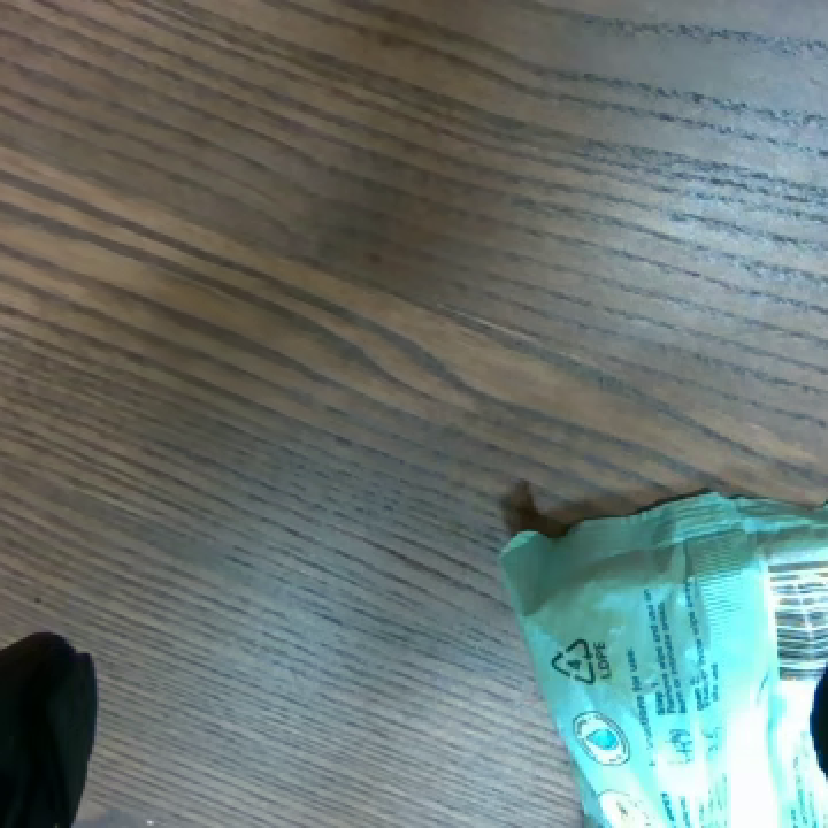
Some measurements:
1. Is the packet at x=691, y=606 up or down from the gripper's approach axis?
Down
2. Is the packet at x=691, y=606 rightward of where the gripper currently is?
Yes
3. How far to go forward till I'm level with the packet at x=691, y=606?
4.8 cm
